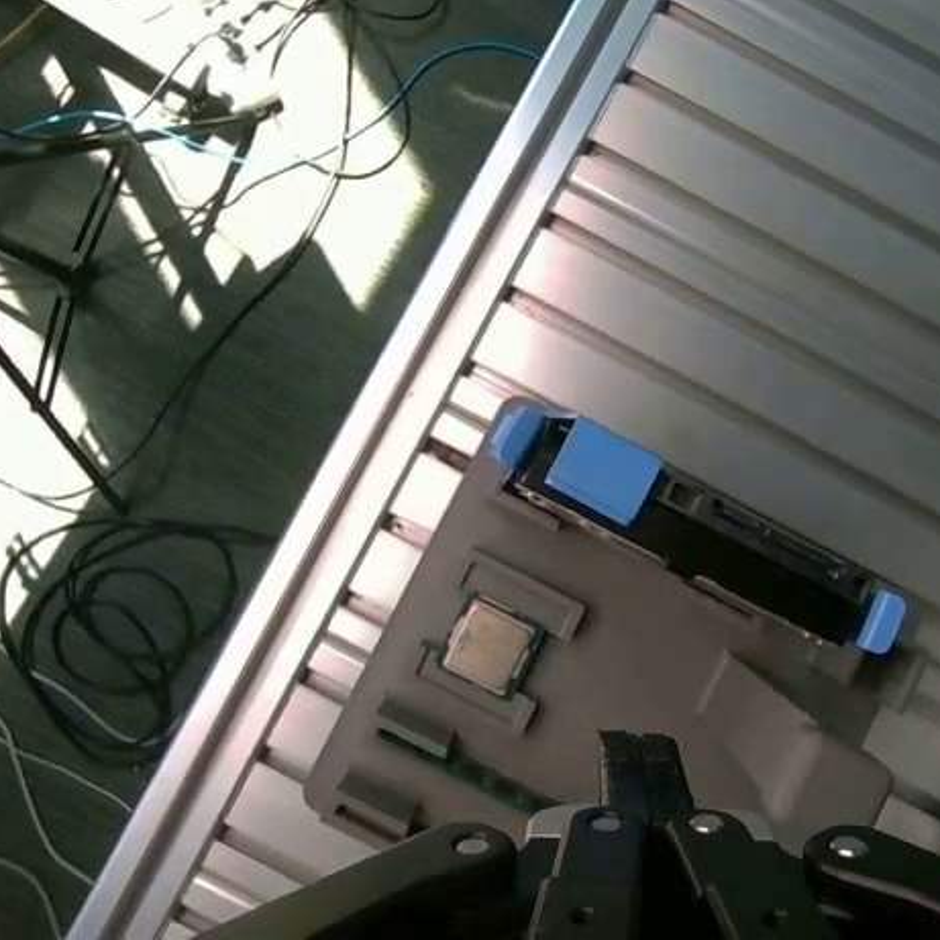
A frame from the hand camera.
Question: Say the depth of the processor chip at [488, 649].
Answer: Depth: 35.1 cm.

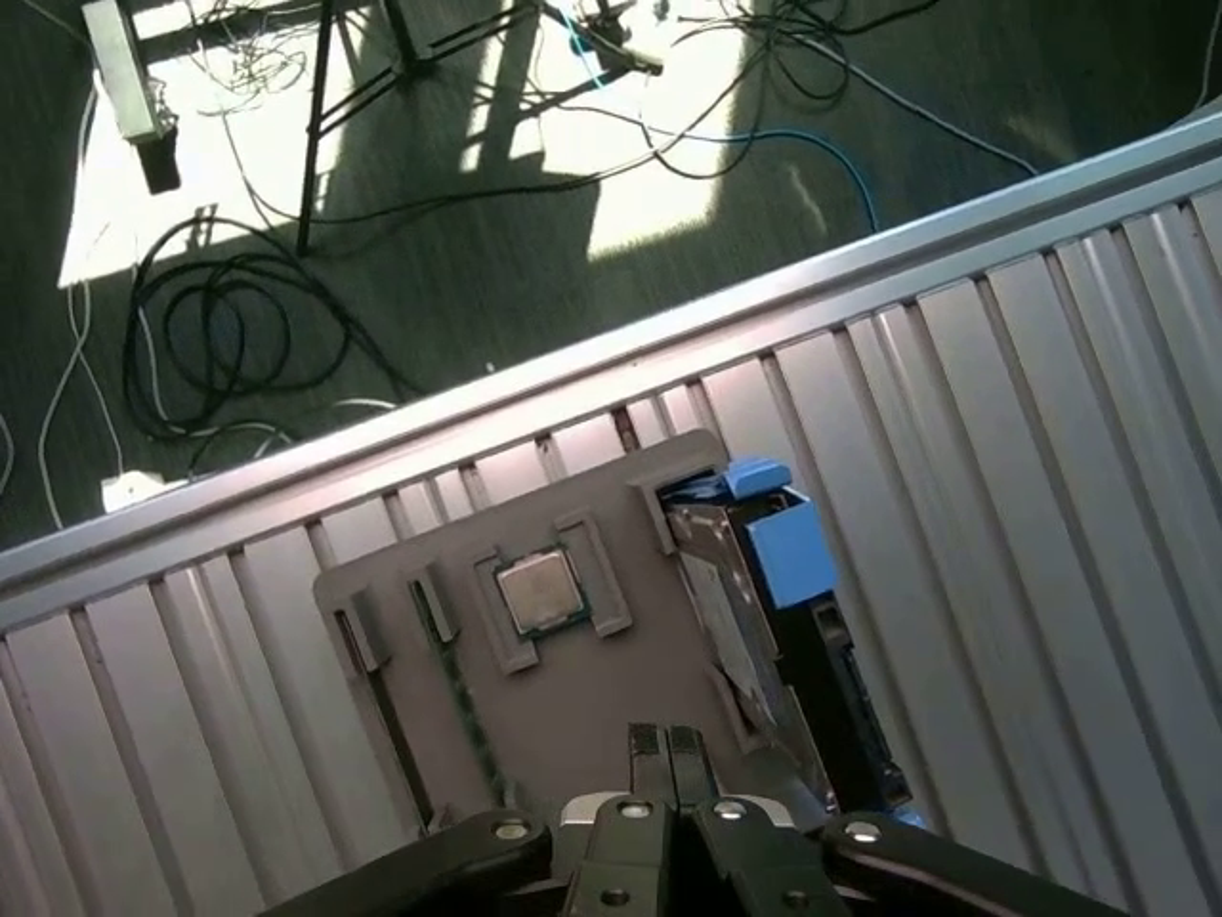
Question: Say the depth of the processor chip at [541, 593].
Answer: Depth: 35.2 cm.

